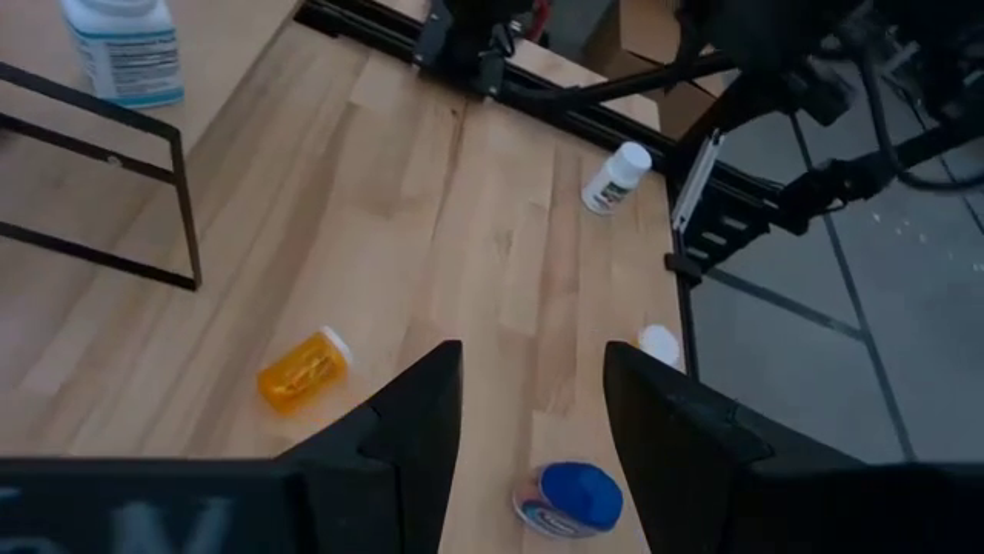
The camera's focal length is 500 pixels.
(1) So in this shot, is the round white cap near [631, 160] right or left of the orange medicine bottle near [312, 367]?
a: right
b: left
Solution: a: right
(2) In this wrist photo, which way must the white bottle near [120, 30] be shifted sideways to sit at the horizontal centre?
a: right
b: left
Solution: a: right
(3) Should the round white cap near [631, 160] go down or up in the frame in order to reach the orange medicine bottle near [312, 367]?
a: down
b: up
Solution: a: down
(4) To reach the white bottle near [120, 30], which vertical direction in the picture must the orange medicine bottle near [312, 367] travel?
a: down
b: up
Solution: b: up
